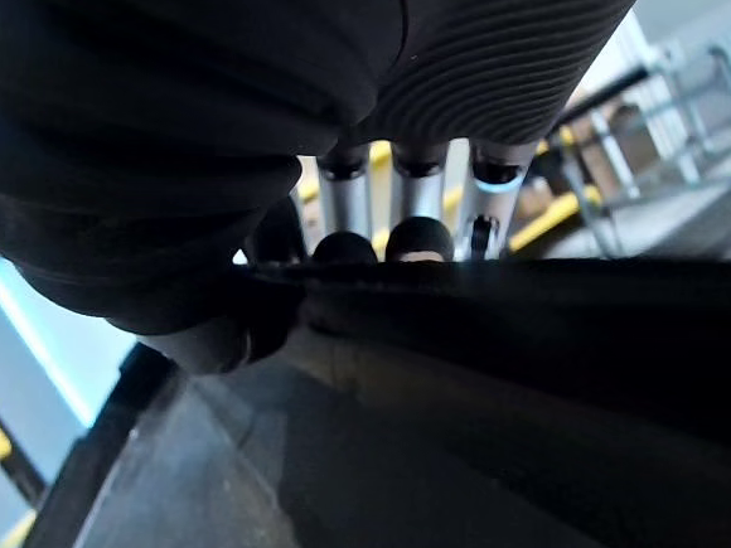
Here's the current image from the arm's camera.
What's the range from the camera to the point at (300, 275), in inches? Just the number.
2.8

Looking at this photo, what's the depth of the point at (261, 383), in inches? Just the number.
3.8

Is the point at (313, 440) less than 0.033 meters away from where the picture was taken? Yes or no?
No.

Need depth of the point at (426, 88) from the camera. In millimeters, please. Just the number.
78

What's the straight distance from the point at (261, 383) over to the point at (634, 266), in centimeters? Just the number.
8.5

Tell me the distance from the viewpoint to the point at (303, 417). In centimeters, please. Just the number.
8.2

